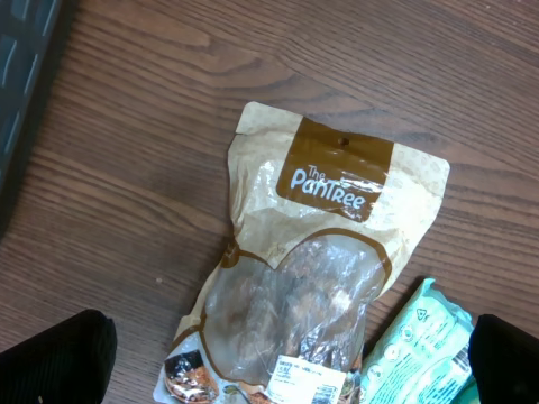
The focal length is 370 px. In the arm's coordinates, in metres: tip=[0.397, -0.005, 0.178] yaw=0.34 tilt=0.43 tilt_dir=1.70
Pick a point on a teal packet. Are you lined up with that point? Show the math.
Teal packet: at (417, 369)
Going straight down, the gripper lands at: (264, 245)
Error right in the image: about 0.114 m
Error up in the image: about -0.097 m
Image right, in the arm's axes = (cos(yaw), sin(yaw)) = (cos(0.34), sin(0.34)) = (0.943, 0.333)
Image up, in the arm's axes = (-sin(yaw), cos(yaw)) = (-0.333, 0.943)
Move = error right * image right + error up * image up = 0.114 * (0.943, 0.333) + (-0.097) * (-0.333, 0.943) = (0.140, -0.054) m
Goal = tip + move = (0.397, -0.005) + (0.140, -0.054) = (0.537, -0.059) m
Distance to move = sqrt(0.140^2 + (-0.054)^2) = 0.150 m
Lined up (within 0.02 m)? 0.150 >= 0.02, so no
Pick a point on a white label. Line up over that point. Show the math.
White label: at (304, 382)
Going straight down, the gripper lands at: (264, 245)
Error right in the image: about 0.028 m
Error up in the image: about -0.095 m
Image right, in the arm's axes = (cos(yaw), sin(yaw)) = (cos(0.34), sin(0.34)) = (0.943, 0.333)
Image up, in the arm's axes = (-sin(yaw), cos(yaw)) = (-0.333, 0.943)
Move = error right * image right + error up * image up = 0.028 * (0.943, 0.333) + (-0.095) * (-0.333, 0.943) = (0.058, -0.080) m
Goal = tip + move = (0.397, -0.005) + (0.058, -0.080) = (0.455, -0.085) m
Distance to move = sqrt(0.058^2 + (-0.080)^2) = 0.099 m
Lined up already (within 0.02 m)? 0.099 >= 0.02, so no
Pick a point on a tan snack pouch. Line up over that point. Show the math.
Tan snack pouch: at (337, 191)
Going straight down, the gripper lands at: (264, 245)
Error right in the image: about 0.050 m
Error up in the image: about 0.035 m
Image right, in the arm's axes = (cos(yaw), sin(yaw)) = (cos(0.34), sin(0.34)) = (0.943, 0.333)
Image up, in the arm's axes = (-sin(yaw), cos(yaw)) = (-0.333, 0.943)
Move = error right * image right + error up * image up = 0.050 * (0.943, 0.333) + 0.035 * (-0.333, 0.943) = (0.035, 0.050) m
Goal = tip + move = (0.397, -0.005) + (0.035, 0.050) = (0.432, 0.045) m
Distance to move = sqrt(0.035^2 + 0.050^2) = 0.061 m
Lined up already (within 0.02 m)? 0.061 >= 0.02, so no
